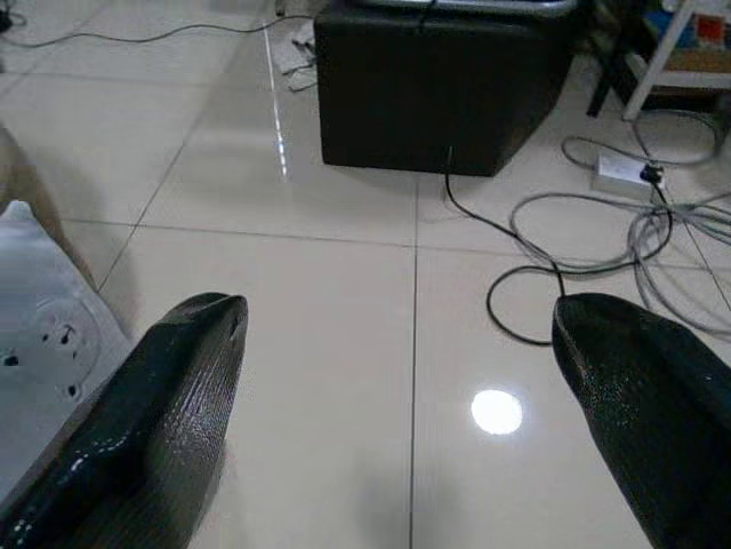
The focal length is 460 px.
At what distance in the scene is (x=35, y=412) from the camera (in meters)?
0.337

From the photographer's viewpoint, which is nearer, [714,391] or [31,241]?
[714,391]

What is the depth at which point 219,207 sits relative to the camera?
3.000 feet

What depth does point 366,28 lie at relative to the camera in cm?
77.7

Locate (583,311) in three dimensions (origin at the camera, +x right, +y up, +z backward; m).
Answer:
(0.043, -0.008, -0.092)

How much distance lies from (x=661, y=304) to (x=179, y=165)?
3.162 ft

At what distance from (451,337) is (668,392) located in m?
0.681

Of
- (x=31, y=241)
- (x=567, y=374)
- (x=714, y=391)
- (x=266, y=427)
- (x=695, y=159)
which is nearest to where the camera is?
(x=714, y=391)

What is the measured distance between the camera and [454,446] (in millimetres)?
630

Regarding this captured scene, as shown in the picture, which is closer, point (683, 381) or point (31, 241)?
point (683, 381)

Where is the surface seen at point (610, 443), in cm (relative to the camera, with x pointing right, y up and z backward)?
(4.4, -3.1, -8.3)

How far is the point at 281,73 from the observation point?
123.1 cm

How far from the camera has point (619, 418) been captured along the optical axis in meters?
0.080

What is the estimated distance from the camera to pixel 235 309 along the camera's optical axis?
0.095m

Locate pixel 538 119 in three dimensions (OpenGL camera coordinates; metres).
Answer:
(0.392, 0.342, -1.045)

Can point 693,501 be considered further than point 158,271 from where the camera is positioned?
No

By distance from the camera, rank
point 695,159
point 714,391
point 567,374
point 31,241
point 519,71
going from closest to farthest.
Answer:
point 714,391 → point 567,374 → point 31,241 → point 519,71 → point 695,159

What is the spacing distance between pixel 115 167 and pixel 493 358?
0.860 m

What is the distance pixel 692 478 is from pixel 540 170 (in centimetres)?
100.5

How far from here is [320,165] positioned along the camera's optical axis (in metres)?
0.993

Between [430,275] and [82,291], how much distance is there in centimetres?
54.7

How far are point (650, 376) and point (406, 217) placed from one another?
0.833 meters

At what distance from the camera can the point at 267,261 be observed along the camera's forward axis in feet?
2.723
